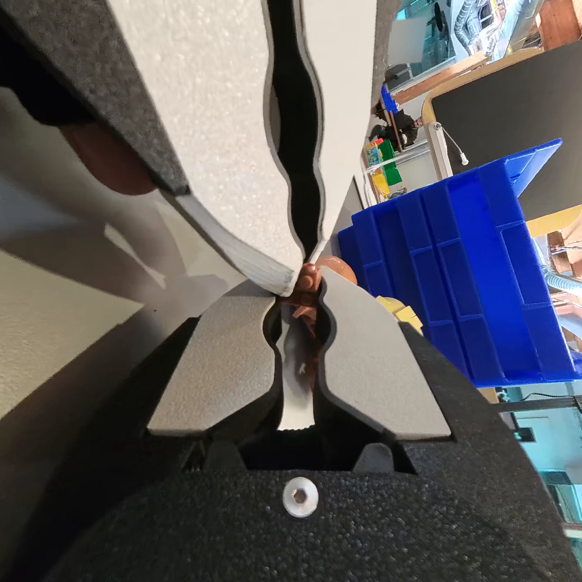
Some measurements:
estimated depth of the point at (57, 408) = 8.6 centimeters
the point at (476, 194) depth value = 28.5 centimeters
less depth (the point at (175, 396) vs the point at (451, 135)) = the point at (175, 396)
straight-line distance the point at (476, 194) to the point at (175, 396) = 32.2 centimeters
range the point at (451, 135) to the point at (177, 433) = 69.3 centimeters
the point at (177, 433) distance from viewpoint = 6.4 centimeters
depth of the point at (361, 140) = 8.8 centimeters
